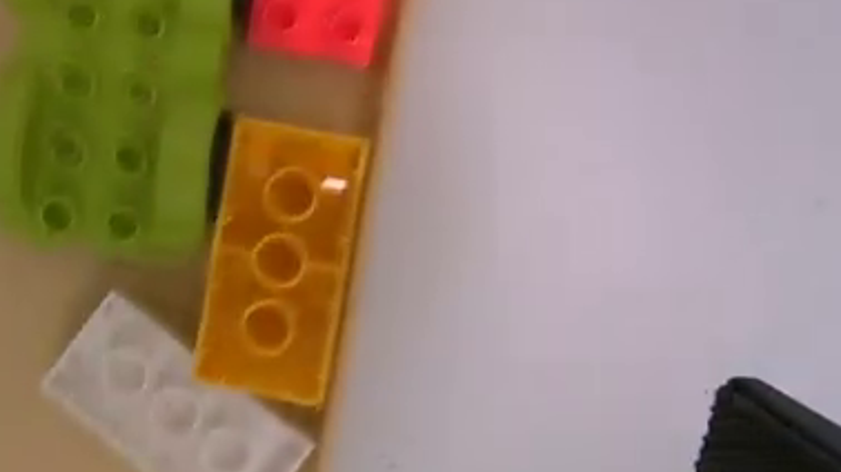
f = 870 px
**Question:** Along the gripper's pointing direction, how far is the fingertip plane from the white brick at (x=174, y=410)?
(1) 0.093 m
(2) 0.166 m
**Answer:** (1)

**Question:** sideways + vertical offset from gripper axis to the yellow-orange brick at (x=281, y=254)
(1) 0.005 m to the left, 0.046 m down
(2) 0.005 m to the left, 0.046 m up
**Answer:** (1)

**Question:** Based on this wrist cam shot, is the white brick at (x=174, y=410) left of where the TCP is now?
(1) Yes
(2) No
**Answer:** (1)

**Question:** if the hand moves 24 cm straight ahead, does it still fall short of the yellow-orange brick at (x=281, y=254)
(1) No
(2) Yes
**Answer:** (1)

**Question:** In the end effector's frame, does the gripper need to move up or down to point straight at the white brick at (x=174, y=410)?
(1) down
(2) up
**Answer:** (1)

